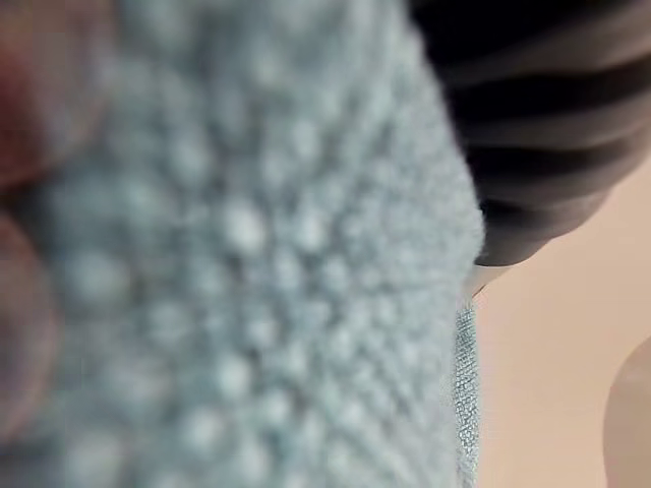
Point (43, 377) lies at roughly 3 cm from the camera.
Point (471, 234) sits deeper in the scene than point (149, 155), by 3 cm.
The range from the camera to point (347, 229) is 5 cm.
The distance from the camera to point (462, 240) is 7 cm.
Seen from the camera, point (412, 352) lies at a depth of 5 cm.
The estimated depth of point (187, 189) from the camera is 4 cm.
